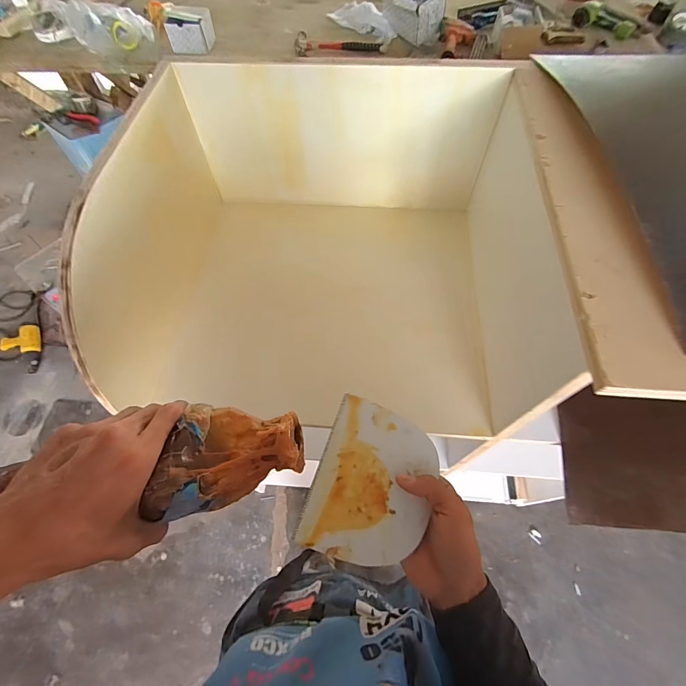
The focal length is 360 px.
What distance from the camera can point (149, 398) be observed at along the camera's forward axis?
0.566 m

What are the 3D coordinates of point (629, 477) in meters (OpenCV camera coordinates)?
(0.422, 0.199, 0.528)

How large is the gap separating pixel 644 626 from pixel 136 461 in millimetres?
1547

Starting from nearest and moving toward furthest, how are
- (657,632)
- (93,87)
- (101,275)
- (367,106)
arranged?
(101,275) < (367,106) < (657,632) < (93,87)

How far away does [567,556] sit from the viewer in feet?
3.864

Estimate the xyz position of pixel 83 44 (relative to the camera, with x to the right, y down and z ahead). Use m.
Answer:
(-0.836, -0.963, 1.154)

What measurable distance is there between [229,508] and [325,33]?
175.7 cm

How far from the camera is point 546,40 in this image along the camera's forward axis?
116.7 cm

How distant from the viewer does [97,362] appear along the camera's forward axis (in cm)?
46.1

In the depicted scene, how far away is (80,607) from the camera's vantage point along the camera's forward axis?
1.153m

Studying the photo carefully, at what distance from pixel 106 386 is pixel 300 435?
0.328m

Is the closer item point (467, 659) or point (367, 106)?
point (467, 659)

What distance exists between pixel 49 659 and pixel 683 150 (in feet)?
6.225

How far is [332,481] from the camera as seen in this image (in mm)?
353

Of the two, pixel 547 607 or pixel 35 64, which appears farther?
pixel 35 64

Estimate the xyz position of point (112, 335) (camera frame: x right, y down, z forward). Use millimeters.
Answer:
(-315, -11, 487)

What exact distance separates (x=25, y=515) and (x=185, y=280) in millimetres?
503

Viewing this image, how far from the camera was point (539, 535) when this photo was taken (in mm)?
1210

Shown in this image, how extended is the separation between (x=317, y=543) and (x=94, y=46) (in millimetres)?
1624

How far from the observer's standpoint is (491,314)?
64.4 cm

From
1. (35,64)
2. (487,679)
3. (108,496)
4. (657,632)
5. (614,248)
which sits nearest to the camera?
(108,496)

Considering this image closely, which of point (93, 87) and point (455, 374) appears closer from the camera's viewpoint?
point (455, 374)

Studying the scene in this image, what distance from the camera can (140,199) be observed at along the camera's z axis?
535 millimetres
